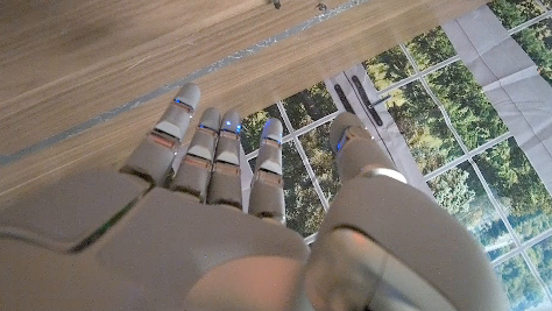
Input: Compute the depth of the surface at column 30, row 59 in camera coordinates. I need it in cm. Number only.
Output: 19.0
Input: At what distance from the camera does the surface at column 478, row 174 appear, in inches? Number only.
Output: 22.7
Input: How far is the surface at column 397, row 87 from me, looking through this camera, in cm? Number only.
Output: 60.5
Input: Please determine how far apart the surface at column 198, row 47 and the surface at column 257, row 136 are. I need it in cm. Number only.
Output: 31.3
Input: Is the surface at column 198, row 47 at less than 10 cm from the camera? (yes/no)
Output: no
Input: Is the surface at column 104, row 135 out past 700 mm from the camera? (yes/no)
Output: no
